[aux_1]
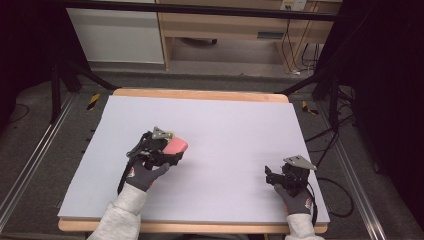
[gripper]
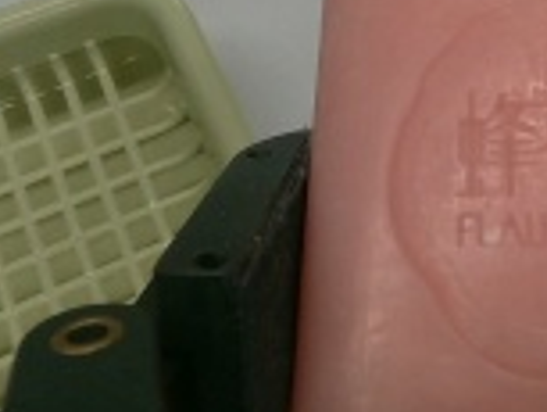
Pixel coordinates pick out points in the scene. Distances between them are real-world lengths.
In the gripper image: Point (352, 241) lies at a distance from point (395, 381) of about 1.5 cm.
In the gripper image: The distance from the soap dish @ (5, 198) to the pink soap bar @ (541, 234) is 14.3 cm.
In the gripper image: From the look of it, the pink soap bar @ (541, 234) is 7.7 cm from the camera.
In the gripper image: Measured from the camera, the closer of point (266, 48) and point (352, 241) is point (352, 241).
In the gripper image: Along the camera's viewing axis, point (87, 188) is 19.0 cm out.
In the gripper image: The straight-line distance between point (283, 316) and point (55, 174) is 12.3 cm.
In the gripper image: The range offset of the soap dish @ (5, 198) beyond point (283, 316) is 10.9 cm.
